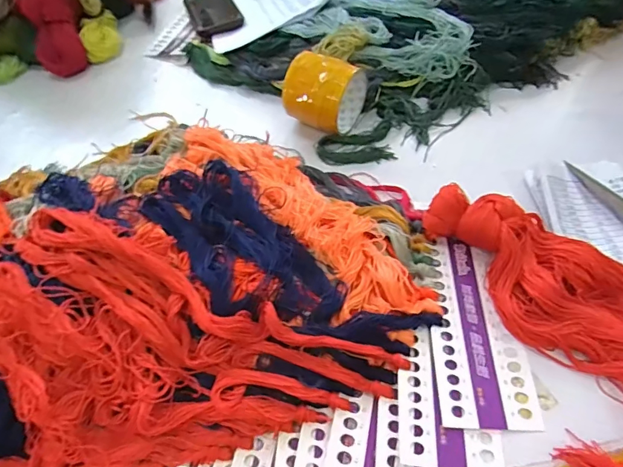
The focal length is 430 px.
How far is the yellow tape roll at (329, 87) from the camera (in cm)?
53.8
